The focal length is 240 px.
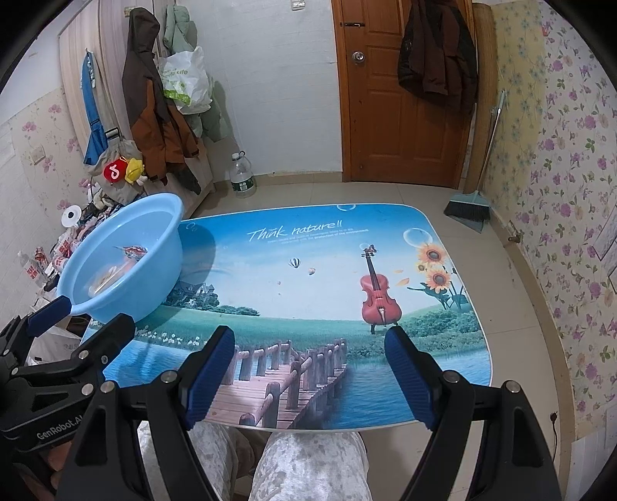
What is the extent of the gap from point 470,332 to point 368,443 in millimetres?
581

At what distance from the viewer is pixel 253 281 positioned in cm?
30.7

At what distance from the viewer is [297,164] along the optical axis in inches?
61.69

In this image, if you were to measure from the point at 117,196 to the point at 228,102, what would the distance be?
3.095 feet

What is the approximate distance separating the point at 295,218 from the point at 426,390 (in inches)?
14.41

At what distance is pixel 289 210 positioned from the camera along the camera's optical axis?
16.73 inches

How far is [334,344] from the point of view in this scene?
234 millimetres

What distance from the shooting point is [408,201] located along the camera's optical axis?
139.4 centimetres

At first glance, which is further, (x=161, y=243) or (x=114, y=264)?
(x=114, y=264)

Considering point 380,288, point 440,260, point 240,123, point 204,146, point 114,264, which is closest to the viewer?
point 380,288

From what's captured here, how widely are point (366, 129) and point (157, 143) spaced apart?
121.9 cm

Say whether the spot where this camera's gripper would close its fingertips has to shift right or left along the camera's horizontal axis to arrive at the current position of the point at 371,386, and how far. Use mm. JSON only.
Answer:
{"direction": "right", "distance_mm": 58}

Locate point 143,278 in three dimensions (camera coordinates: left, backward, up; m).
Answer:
(0.186, -0.218, -0.016)

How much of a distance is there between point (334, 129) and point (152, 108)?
109.6 cm

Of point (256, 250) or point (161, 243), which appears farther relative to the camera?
point (256, 250)

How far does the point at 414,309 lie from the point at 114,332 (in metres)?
0.284

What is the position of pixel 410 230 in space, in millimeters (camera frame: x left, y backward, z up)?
(-164, -358, 55)

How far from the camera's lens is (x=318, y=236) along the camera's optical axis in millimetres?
363

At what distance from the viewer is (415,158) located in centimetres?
139.4

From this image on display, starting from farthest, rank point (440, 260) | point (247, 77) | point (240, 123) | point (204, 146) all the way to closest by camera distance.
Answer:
point (204, 146) → point (240, 123) → point (247, 77) → point (440, 260)

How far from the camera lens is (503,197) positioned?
1.016 metres

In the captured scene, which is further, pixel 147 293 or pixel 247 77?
pixel 247 77

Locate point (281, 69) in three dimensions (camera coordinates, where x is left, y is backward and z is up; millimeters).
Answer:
(171, -1063, 1186)

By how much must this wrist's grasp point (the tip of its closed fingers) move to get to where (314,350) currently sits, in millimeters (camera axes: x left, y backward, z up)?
(-4, -101, -52)

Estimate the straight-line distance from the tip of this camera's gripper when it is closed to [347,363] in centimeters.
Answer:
11.4

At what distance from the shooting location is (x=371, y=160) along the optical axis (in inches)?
57.46

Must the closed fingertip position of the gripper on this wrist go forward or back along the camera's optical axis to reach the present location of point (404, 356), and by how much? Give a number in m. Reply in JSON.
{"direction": "back", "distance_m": 0.040}
